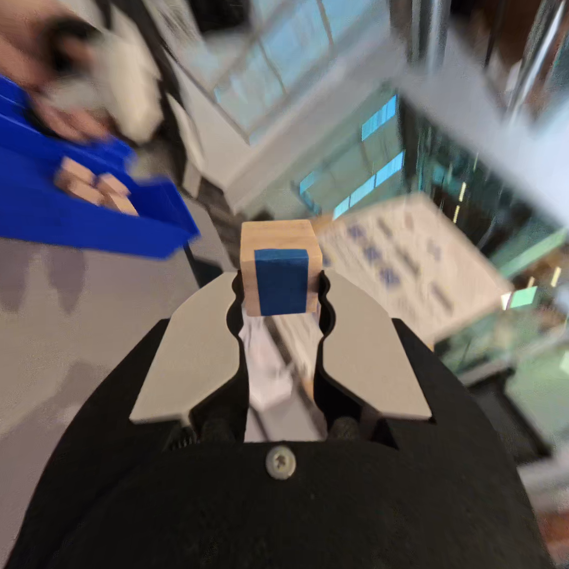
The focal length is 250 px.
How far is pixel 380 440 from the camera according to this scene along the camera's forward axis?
0.063 meters

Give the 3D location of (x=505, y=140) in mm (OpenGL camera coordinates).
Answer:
(1997, 1294, -2292)

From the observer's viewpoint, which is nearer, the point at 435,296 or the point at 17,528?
the point at 17,528

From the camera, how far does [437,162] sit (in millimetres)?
3904

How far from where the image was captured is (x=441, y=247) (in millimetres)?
521

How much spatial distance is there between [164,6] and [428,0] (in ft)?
10.556

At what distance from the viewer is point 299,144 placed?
322.6cm

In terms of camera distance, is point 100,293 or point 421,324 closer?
point 100,293

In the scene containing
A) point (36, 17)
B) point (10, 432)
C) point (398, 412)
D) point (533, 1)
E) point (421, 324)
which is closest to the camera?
point (398, 412)

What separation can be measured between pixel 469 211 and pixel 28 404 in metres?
5.247

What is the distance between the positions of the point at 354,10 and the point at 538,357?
4.686 meters

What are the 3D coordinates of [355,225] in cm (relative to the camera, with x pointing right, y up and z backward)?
(14.7, 12.2, -52.6)

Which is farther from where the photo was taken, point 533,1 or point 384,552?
point 533,1

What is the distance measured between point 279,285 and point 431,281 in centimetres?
44.3

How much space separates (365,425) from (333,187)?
17.457 ft

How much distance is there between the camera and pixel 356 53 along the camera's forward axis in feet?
9.682

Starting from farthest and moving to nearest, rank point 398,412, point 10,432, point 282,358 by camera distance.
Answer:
1. point 282,358
2. point 10,432
3. point 398,412

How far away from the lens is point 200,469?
0.049 meters

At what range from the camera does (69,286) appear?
35.0 centimetres

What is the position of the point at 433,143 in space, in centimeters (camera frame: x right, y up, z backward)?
(215.1, 202.8, -366.7)

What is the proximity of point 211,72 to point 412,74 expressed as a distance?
7.069 feet

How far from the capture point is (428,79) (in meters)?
2.693

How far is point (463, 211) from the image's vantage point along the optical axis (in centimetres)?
427.5
